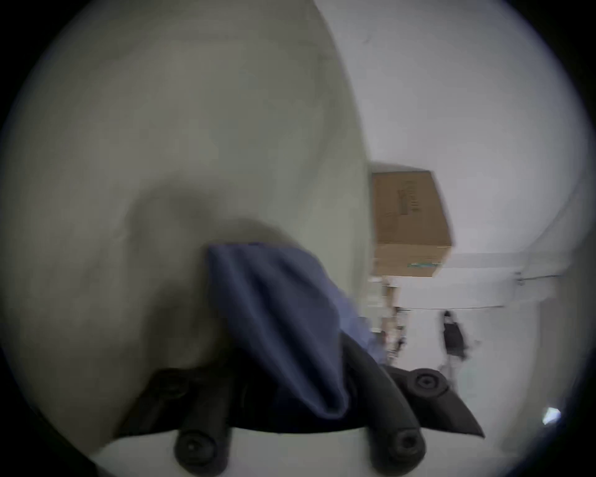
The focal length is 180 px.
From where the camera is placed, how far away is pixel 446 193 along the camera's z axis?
3.519 ft

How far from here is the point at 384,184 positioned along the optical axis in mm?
1137

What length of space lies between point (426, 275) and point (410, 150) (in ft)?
2.92

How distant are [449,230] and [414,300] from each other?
2.05 meters

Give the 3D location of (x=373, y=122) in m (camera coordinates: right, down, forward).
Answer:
(0.444, -0.688, 0.835)

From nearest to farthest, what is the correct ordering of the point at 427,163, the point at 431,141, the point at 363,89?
the point at 363,89, the point at 431,141, the point at 427,163

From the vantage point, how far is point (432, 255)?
0.82m

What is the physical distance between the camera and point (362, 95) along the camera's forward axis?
70.7 cm

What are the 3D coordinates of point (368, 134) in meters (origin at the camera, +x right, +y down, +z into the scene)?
(0.435, -0.648, 0.919)

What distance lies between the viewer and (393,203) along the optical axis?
1.03 meters

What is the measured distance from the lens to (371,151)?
1.02m

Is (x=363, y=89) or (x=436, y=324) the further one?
(x=436, y=324)

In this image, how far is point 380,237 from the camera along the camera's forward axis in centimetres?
95.3

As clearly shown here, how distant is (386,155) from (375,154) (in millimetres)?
81

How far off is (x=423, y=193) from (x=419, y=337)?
251.8cm

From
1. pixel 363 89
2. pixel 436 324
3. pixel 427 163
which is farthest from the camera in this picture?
pixel 436 324

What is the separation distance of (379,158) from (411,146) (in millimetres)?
243

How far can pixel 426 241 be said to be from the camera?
82.3 centimetres

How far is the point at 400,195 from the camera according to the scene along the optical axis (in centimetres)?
104.1

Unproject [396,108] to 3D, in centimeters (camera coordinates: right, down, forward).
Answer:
(54.9, -72.9, 70.8)

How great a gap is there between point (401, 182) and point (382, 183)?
142 mm

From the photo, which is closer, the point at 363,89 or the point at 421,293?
the point at 363,89
